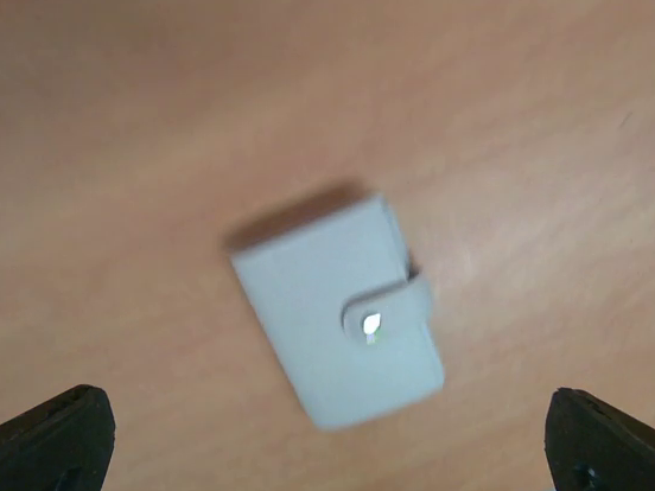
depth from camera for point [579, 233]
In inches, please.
9.5
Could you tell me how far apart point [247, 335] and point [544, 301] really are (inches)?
6.3
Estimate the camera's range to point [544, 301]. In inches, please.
9.9
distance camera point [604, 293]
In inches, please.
9.9
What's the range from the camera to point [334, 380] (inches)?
9.0
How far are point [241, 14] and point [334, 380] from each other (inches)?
6.9
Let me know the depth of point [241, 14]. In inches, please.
7.9
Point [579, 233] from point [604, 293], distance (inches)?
1.6
